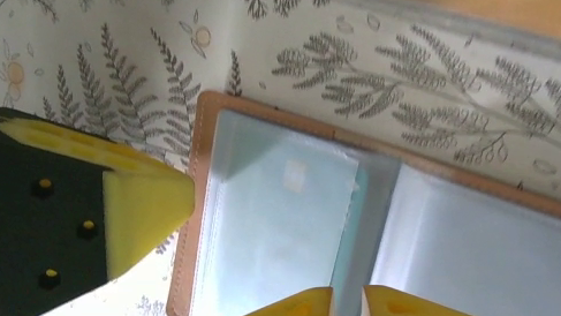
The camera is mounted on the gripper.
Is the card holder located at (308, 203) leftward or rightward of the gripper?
Left, no doubt.

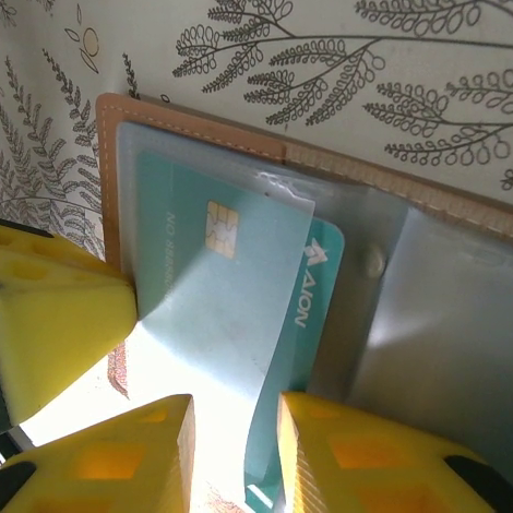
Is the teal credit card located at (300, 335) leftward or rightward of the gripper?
Right, no doubt.

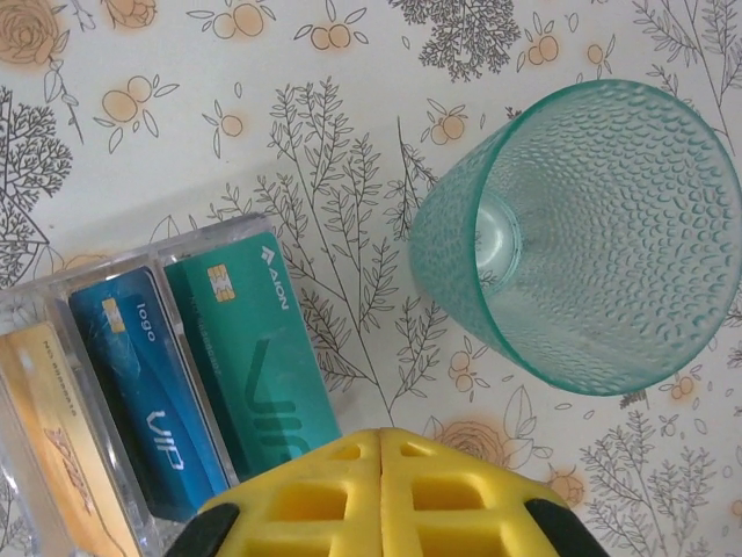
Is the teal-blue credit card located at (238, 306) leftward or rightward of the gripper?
Left, no doubt.

